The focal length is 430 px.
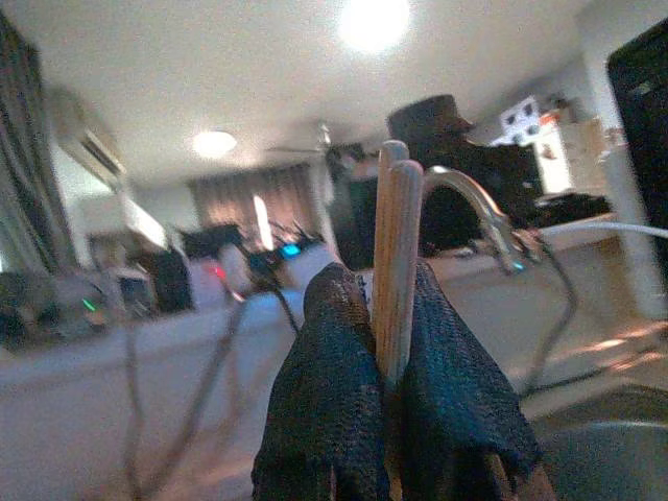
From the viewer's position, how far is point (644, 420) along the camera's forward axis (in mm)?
495

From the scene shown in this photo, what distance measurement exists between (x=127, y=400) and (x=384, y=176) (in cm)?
50.2

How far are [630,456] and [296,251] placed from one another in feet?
1.54

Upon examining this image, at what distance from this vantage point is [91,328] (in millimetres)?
429

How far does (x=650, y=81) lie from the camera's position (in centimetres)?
49.4

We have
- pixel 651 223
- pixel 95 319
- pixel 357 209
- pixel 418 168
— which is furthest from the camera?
pixel 357 209

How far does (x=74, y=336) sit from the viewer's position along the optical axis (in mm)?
424

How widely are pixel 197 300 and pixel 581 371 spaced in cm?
57.1

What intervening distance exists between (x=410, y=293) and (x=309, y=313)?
2.0cm

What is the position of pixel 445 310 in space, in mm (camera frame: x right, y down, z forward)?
(18, 10, 72)

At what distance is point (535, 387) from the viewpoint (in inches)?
24.04

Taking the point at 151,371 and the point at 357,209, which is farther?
the point at 357,209

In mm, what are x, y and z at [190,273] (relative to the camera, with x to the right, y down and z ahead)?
(-197, 28, 555)

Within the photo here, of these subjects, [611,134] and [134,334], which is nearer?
[134,334]

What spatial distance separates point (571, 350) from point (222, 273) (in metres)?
0.53

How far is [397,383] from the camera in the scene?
67 millimetres

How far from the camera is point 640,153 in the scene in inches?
20.67

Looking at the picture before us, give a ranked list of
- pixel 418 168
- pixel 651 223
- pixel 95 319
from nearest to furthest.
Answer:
pixel 418 168 → pixel 95 319 → pixel 651 223

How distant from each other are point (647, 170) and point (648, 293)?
16.4 centimetres

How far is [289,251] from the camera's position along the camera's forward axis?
1.739ft

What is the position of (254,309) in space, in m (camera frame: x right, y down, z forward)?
(-0.102, 0.068, 0.506)

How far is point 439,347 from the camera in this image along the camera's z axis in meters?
0.07

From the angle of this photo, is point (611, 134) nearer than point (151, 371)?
No
